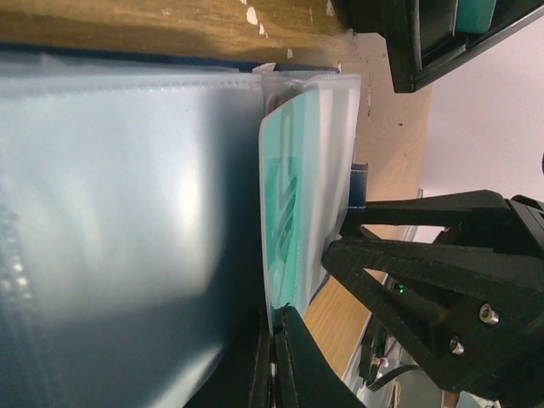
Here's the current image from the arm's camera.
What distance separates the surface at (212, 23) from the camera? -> Close to 7.5 centimetres.
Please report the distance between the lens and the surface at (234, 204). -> 9.1 centimetres from the camera.
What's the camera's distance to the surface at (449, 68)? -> About 13.5 centimetres.
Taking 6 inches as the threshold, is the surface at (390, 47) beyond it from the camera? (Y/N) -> N
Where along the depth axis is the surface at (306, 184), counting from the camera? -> 10.2 centimetres or so.
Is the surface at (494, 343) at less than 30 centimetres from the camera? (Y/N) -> Y
